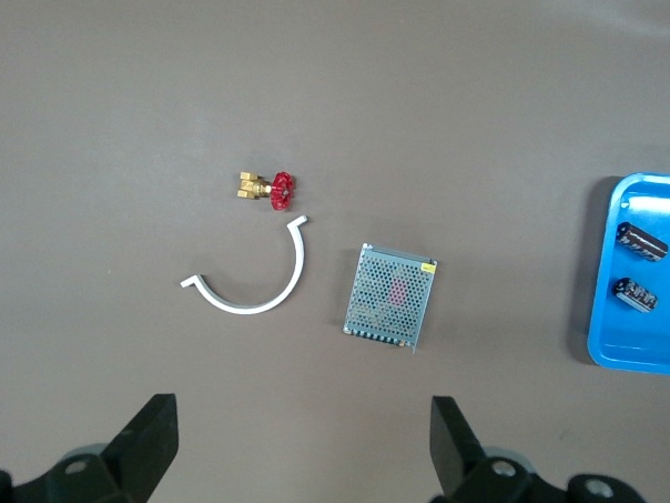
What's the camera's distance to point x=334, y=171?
Approximately 60.2 cm.

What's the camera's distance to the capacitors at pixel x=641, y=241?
Approximately 56.5 cm.

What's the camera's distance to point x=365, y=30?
Approximately 58.5 cm.

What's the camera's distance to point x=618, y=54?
Approximately 57.7 cm.

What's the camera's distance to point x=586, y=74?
Approximately 58.0 cm.

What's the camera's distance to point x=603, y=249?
Approximately 57.0 cm.

